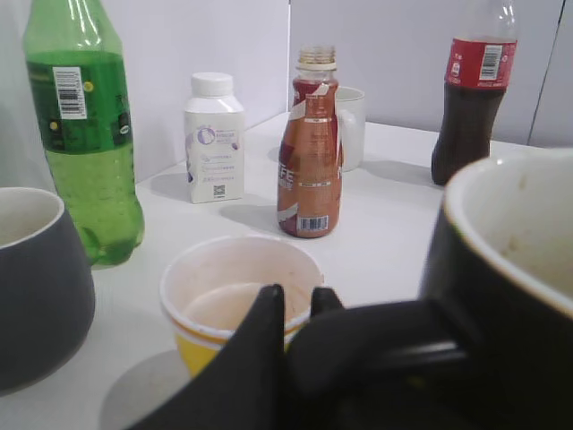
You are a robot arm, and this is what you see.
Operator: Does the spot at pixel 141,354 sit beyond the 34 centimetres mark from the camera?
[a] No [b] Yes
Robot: a
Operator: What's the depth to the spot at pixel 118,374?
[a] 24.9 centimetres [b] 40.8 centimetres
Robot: a
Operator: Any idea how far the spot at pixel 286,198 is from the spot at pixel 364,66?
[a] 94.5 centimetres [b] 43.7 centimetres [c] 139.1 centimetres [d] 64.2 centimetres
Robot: b
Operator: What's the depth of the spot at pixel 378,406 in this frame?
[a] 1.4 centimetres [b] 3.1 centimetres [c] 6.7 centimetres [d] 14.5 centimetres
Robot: c
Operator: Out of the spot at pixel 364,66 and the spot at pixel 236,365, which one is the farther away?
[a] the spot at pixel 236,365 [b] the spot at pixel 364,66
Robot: b
